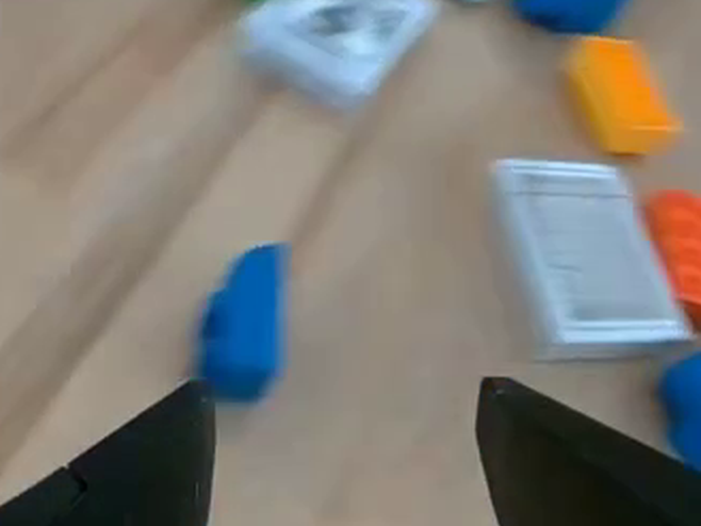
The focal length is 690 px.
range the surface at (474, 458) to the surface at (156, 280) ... 13.7 centimeters.
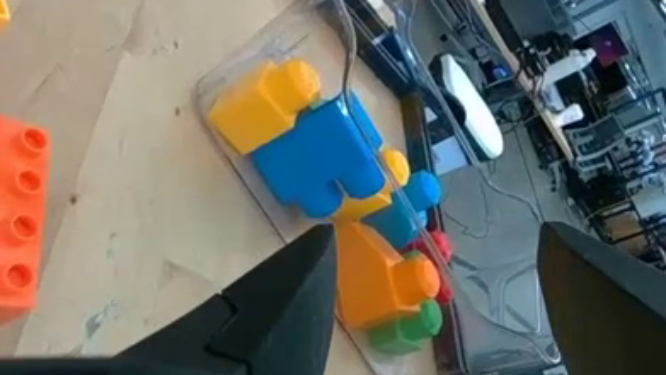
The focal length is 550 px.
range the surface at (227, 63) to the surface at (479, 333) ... 24.6 centimeters.
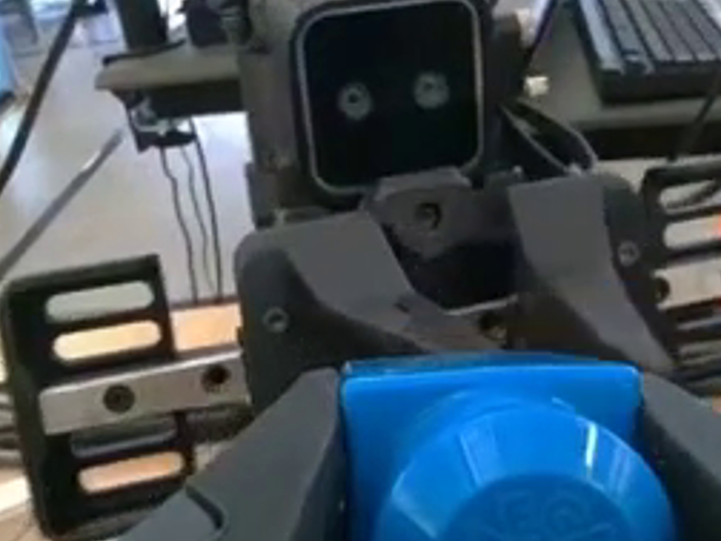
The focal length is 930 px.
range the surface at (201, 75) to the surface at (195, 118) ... 8.5 centimeters.
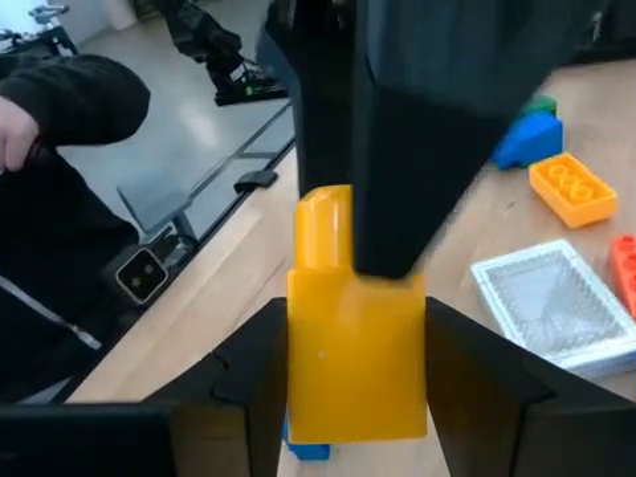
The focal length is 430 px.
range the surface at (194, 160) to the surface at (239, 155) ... 34.3 centimeters.
